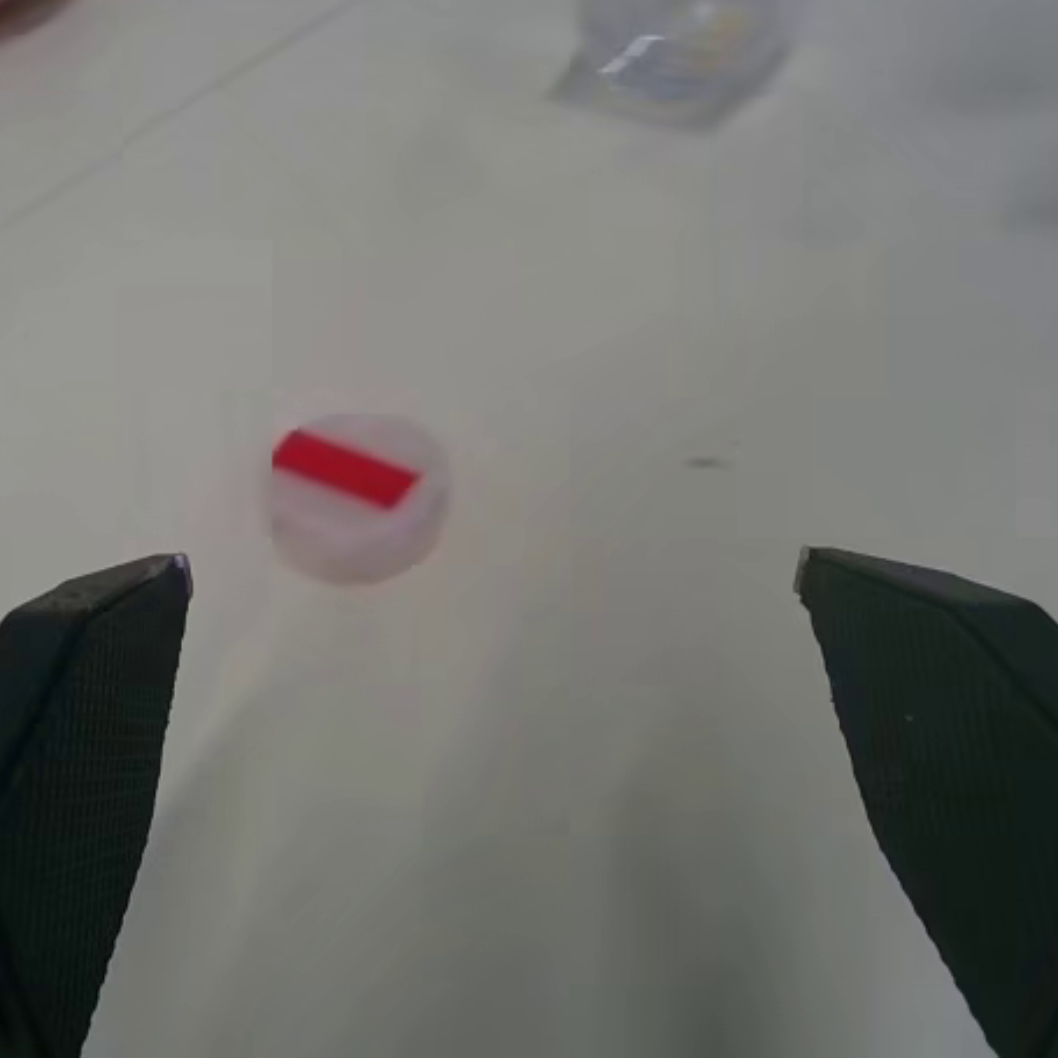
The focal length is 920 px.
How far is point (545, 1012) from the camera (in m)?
0.120
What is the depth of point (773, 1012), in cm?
10.9
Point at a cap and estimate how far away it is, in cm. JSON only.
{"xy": [352, 496], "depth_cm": 17.2}
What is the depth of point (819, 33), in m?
0.302
